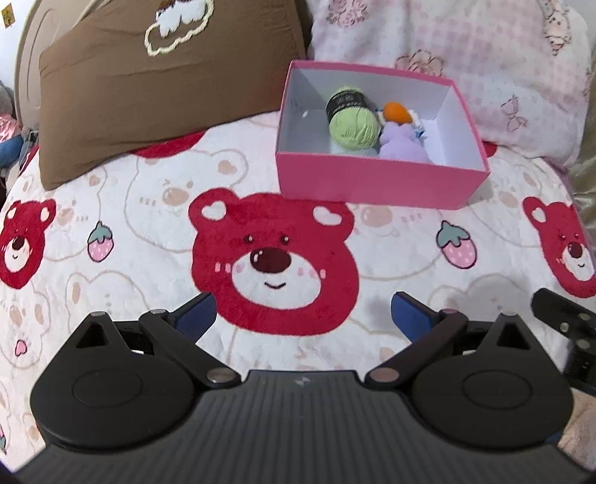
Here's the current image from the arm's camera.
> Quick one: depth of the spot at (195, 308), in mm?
116 millimetres
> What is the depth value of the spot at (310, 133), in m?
0.465 metres
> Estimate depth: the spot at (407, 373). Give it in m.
0.060 metres
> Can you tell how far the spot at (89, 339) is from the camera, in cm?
7.1 centimetres
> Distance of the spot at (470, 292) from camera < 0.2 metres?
No
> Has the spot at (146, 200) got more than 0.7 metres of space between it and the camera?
No
